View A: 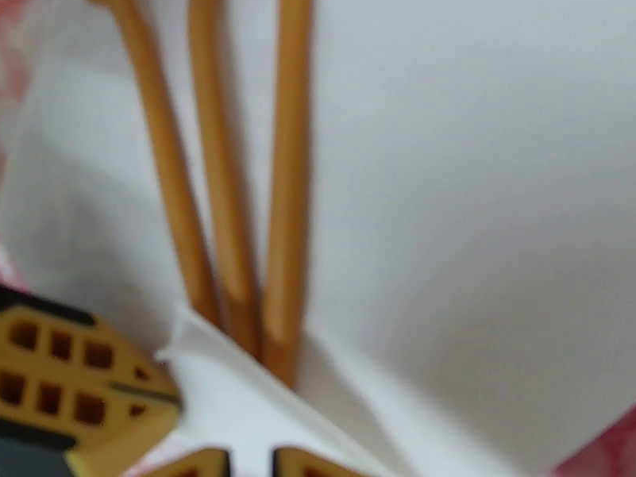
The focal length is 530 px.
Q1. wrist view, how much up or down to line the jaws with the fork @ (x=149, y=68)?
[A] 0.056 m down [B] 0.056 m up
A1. [B]

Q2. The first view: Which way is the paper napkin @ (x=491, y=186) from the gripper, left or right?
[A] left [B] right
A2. [B]

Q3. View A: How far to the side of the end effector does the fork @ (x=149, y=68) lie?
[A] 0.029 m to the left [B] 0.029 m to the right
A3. [A]

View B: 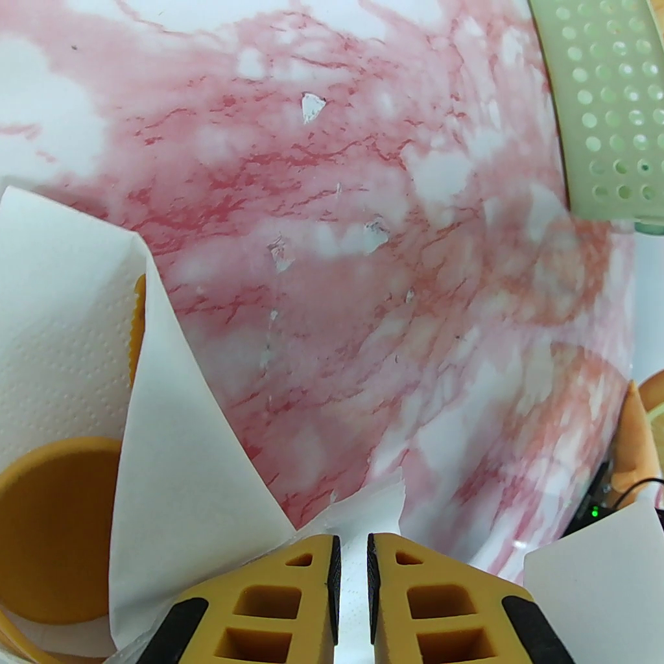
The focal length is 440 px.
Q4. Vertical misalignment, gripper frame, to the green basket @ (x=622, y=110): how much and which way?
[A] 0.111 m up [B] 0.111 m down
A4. [A]

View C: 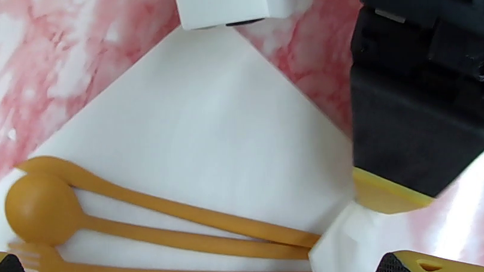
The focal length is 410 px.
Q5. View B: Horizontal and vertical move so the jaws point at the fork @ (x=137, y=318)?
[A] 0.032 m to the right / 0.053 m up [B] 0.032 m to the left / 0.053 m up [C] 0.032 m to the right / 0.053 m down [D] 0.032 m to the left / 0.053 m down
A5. [B]

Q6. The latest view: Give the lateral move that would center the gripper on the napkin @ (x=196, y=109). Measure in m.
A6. 0.010 m to the right

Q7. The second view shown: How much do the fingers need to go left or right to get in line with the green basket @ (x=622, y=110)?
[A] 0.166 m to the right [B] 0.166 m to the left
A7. [A]

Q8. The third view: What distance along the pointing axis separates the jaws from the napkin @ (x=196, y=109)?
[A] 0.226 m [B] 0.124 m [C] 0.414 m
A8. [B]

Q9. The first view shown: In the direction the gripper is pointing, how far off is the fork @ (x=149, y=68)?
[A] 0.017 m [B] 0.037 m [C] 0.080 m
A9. [C]

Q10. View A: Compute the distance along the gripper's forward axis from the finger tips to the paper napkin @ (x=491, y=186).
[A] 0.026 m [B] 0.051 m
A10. [A]

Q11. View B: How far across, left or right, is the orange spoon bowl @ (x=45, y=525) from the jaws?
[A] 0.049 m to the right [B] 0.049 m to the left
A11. [B]

